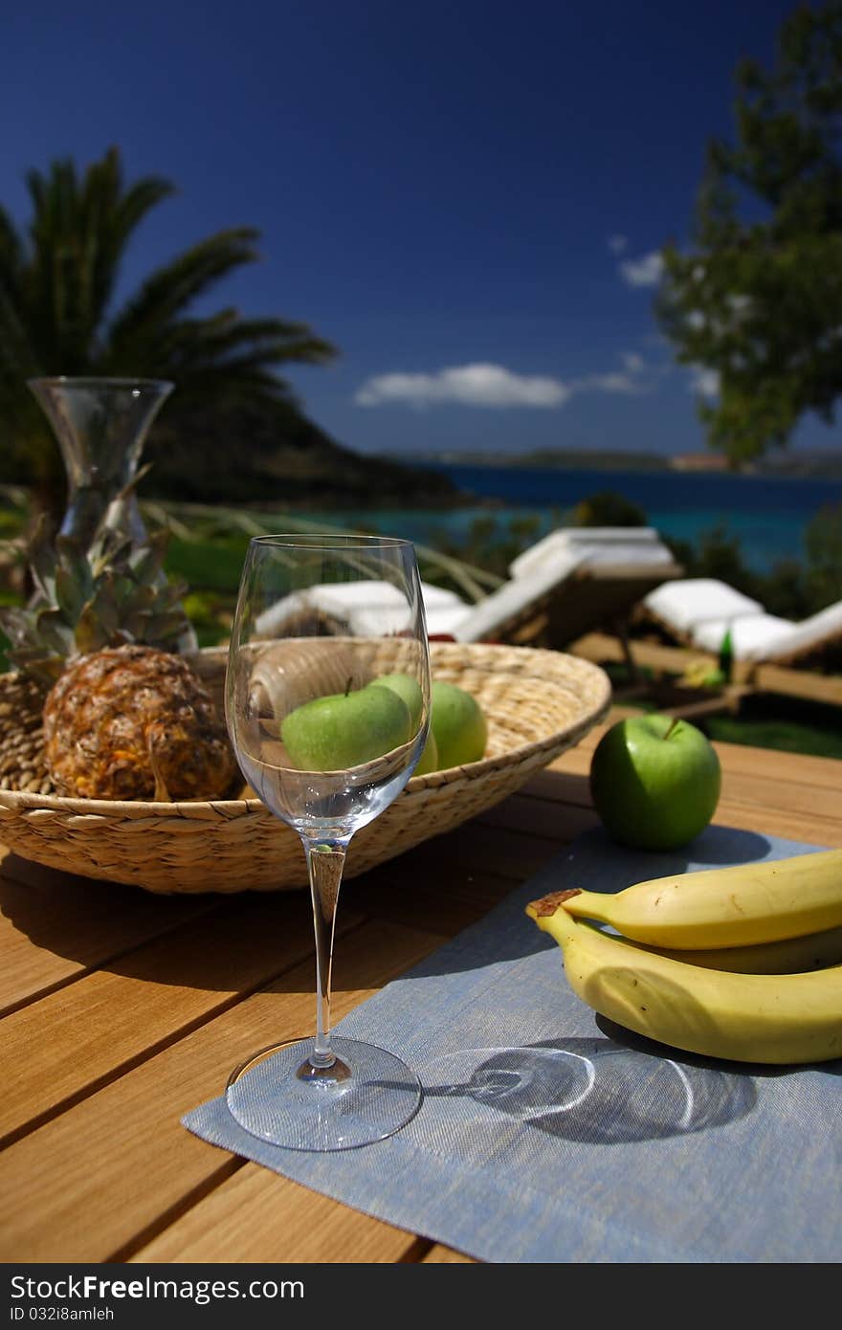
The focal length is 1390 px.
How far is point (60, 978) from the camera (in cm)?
63.5
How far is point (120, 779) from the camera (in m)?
0.726
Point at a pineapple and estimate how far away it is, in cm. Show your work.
Location: (135, 729)
Edge pixels: (45, 702), (232, 758)
Span in pixels = sqrt((232 - 45)^2 + (758 - 702)^2) = 195 px
Real span ≈ 10.4 cm
Distance from the camera = focal length * real span / span in pixels = 1390 * 10.4 / 195 = 74.1 cm
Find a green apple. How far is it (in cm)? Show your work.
Location: (654, 781)
Edge pixels: (643, 716), (667, 849)
Span in pixels = sqrt((667 - 643)^2 + (849 - 716)^2) = 135 px
Real span ≈ 7.8 cm
Distance from the camera = focal length * real span / span in pixels = 1390 * 7.8 / 135 = 80.3 cm
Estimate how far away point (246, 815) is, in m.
0.621
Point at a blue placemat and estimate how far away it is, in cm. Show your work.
Location: (578, 1109)
Edge pixels: (189, 1115), (838, 1152)
Span in pixels = sqrt((838 - 189)^2 + (1152 - 1115)^2) = 650 px
Real span ≈ 24.9 cm
Distance from the camera = focal length * real span / span in pixels = 1390 * 24.9 / 650 = 53.2 cm
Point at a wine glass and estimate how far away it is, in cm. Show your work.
Location: (326, 786)
Edge pixels: (321, 1148), (331, 536)
Span in pixels = sqrt((331 - 321)^2 + (1148 - 536)^2) = 612 px
Real span ≈ 23.7 cm
Distance from the camera = focal length * real span / span in pixels = 1390 * 23.7 / 612 = 53.8 cm
